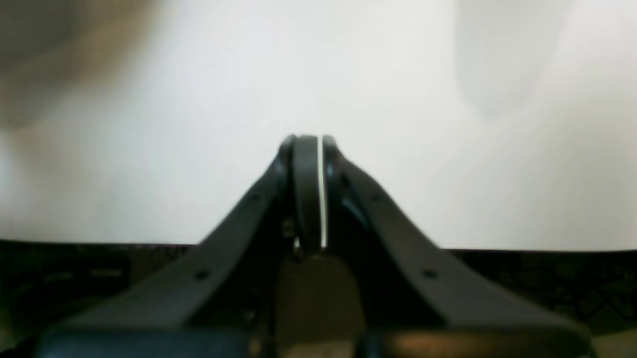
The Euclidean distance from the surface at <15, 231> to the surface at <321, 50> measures 24.1 centimetres.
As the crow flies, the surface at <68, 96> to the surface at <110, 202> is 7.6 centimetres.
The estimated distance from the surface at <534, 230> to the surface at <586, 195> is 5.1 centimetres.
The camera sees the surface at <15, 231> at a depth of 19.1 centimetres.
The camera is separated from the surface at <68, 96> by 19.0 centimetres.
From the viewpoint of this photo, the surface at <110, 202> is 19.5 centimetres away.
